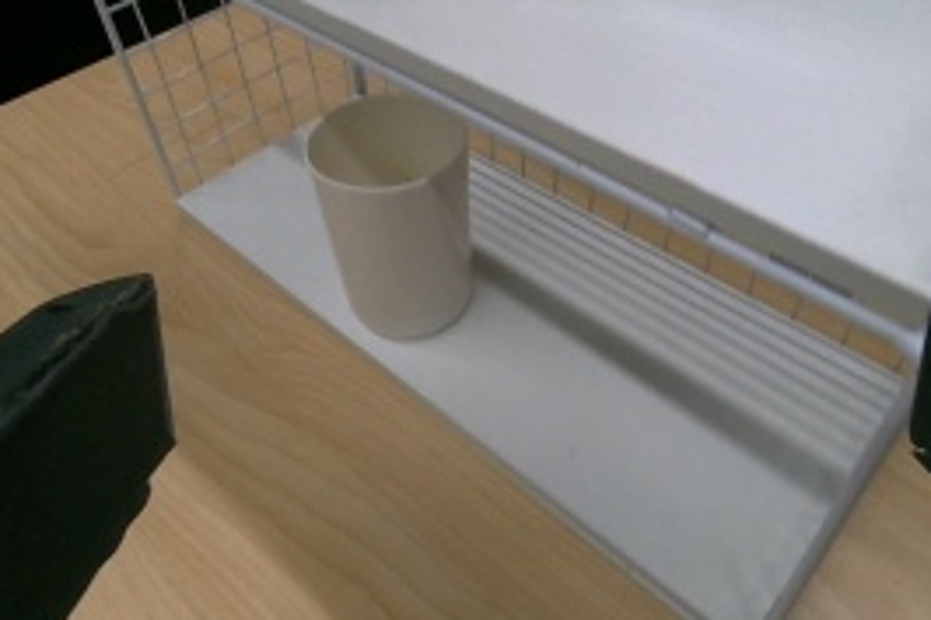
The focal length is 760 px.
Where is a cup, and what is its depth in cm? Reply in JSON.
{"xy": [390, 218], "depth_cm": 32.1}
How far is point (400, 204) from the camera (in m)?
0.315
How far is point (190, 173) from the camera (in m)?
0.505
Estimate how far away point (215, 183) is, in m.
0.486
